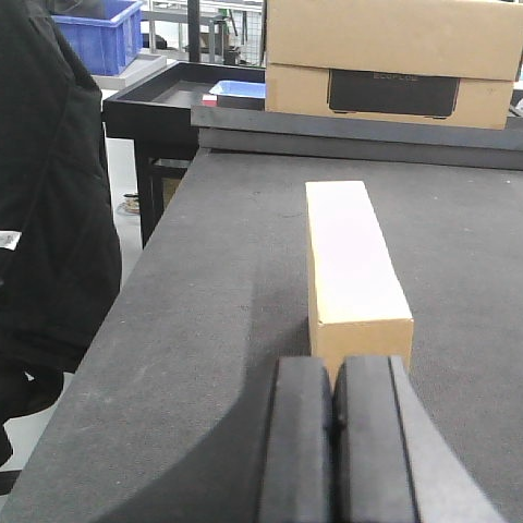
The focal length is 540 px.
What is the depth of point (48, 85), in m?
0.822
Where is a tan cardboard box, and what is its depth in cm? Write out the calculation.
Position in the image: (351, 59)
Endpoints: (268, 49), (519, 66)
Size in the image = √((519 − 268)² + (66 − 49)²) = 252 px
True size ≈ 45.3 cm
Depth = focal length × true size / size in the image = 540 × 45.3 / 252 = 97.1 cm
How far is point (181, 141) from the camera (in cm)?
139.3
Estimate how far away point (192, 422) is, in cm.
41.6
